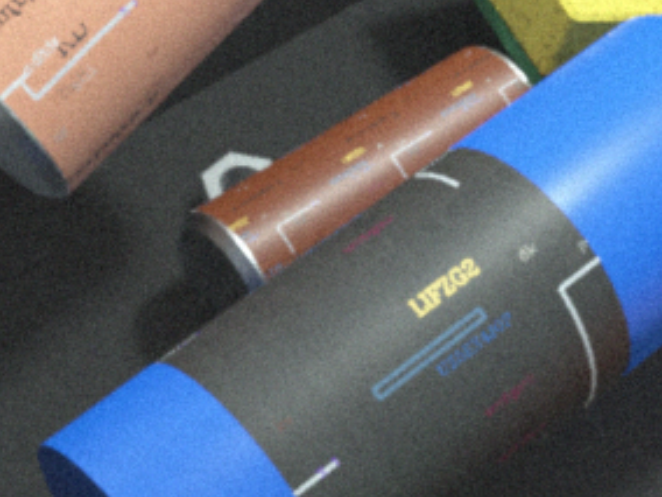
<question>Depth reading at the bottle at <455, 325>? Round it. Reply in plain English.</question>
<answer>The bottle at <455, 325> has a depth from the camera of 22 inches.</answer>
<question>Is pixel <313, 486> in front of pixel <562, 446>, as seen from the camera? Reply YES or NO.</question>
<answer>YES.</answer>
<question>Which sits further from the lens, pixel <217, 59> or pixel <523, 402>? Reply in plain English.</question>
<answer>Between pixel <523, 402> and pixel <217, 59>, the one lying at greater depth is pixel <217, 59>.</answer>
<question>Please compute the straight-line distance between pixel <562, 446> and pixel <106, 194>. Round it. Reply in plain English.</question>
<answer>Pixel <562, 446> and pixel <106, 194> sit about 8 inches from each other.</answer>
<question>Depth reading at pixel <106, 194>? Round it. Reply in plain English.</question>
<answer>From the lens, pixel <106, 194> is about 29 inches away.</answer>
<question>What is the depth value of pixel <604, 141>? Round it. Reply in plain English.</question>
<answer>Pixel <604, 141> sits 24 inches from the camera.</answer>
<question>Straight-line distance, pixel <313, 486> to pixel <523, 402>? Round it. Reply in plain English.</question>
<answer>The distance separating pixel <313, 486> and pixel <523, 402> is roughly 3 inches.</answer>
